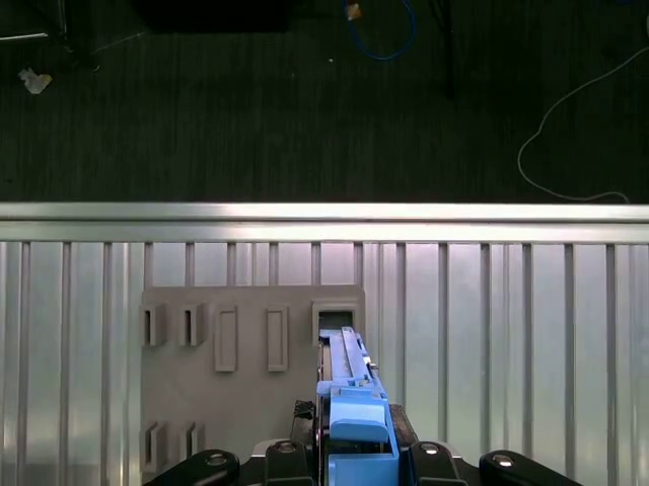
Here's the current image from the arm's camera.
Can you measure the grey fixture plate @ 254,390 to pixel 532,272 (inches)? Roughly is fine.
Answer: 11
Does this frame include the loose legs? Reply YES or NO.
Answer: NO.
